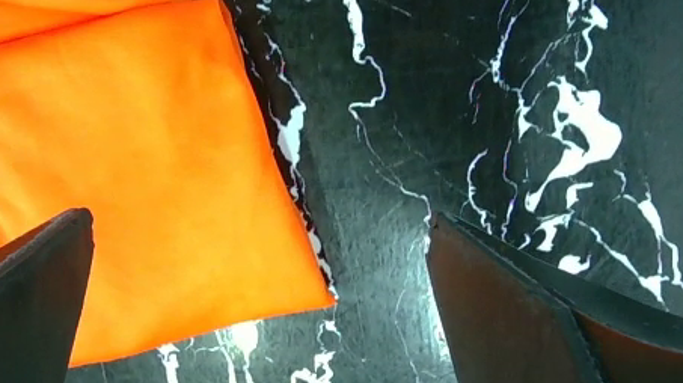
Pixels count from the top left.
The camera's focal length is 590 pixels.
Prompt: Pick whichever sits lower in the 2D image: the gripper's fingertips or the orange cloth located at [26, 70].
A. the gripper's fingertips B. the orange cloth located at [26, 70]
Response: A

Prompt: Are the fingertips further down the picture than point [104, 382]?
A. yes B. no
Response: B

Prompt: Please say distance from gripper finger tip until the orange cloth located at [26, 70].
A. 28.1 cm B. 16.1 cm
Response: B

